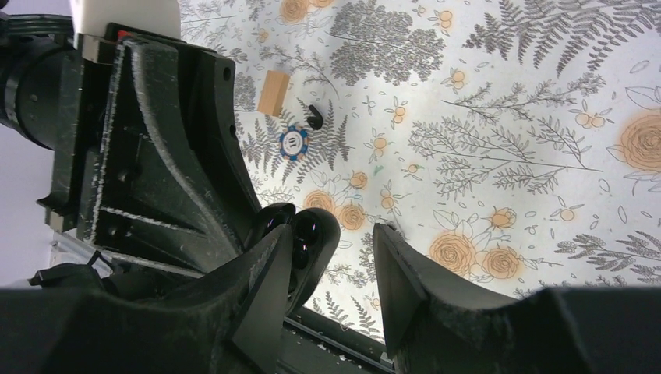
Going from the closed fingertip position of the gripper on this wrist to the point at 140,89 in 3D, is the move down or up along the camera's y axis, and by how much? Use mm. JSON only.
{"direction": "up", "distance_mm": 59}

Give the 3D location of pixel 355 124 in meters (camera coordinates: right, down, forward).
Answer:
(0.023, -0.070, 0.356)

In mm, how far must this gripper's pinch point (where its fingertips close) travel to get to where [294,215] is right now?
28

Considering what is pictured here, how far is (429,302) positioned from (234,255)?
11.6 cm

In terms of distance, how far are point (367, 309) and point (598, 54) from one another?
0.300 metres

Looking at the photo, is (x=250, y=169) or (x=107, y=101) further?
(x=250, y=169)

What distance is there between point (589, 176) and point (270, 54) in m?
0.352

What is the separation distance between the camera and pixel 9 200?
1.893ft

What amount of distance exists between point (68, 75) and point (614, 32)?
35.4 centimetres

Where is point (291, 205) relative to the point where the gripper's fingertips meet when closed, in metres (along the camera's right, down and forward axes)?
(-0.020, -0.011, 0.021)

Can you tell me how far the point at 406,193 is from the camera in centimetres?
33.0

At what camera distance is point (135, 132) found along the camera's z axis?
14.5cm

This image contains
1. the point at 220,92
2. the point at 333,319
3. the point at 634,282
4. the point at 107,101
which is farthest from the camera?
the point at 333,319

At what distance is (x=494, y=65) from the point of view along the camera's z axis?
0.295m

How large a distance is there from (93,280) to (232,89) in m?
0.359

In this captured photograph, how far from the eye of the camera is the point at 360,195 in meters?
0.353

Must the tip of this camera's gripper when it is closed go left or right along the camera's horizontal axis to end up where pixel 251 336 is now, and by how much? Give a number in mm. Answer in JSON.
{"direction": "left", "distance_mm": 19}

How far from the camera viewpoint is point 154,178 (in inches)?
6.21

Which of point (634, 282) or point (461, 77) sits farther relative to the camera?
point (461, 77)

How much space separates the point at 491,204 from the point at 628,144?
10.6cm

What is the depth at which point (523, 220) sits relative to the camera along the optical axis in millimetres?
284

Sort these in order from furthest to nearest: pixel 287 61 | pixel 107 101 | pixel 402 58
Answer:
pixel 287 61 > pixel 402 58 > pixel 107 101

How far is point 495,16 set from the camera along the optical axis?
295 mm

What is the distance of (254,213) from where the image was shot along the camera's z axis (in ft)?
0.615

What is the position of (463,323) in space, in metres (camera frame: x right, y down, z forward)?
(0.018, 0.018, 0.046)

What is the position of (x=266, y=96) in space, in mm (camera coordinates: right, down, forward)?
(-79, -111, 395)

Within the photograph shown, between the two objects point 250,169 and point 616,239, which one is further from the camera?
point 250,169
